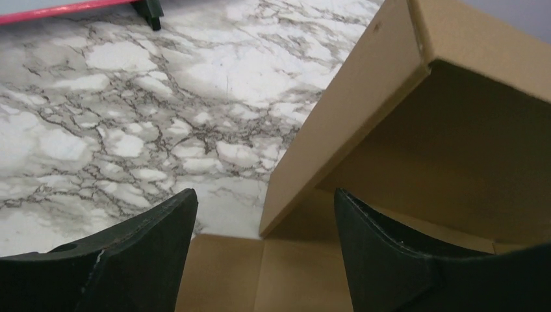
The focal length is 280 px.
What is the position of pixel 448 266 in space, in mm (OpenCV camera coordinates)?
(32, 20, 52)

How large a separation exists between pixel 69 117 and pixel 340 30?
353mm

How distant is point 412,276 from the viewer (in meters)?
0.065

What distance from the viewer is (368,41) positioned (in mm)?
129

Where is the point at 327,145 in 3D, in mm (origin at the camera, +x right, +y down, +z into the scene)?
(24, -7, 138)

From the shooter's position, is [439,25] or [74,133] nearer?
[439,25]

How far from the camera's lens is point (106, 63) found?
10.18 inches

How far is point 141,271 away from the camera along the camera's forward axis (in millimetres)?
88

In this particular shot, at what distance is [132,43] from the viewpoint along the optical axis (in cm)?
27.8

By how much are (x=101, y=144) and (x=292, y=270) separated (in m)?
0.183

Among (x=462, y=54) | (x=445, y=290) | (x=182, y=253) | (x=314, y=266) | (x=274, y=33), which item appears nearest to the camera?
(x=445, y=290)

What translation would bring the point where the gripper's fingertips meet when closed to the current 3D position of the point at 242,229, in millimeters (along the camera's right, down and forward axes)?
(-22, 38, 78)

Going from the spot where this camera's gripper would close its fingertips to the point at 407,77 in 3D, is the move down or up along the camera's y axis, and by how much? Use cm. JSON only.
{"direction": "up", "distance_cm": 4.5}

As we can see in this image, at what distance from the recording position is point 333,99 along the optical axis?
0.496 feet

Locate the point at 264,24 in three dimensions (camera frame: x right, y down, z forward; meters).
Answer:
(-0.018, -0.172, 0.357)

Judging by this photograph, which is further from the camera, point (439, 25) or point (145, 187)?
point (145, 187)

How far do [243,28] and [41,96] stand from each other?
0.218 m

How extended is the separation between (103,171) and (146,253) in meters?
0.154

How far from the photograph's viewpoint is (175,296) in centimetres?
11.8

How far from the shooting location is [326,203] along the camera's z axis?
0.259m

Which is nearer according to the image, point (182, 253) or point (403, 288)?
point (403, 288)

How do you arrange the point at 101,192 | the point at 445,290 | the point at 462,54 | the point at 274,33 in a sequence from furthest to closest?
the point at 274,33 > the point at 101,192 > the point at 462,54 > the point at 445,290

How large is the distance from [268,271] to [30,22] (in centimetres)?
30.4

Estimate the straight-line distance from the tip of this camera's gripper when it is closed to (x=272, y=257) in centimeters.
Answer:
9.5

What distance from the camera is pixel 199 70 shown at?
28.9 cm

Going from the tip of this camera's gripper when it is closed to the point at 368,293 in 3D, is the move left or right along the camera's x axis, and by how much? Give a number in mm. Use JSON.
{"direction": "right", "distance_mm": 38}

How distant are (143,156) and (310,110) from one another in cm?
17.6
